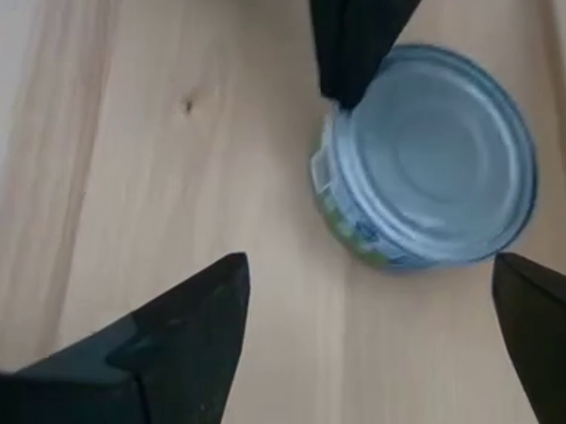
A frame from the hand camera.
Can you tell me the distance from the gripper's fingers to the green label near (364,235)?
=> 5.7 cm
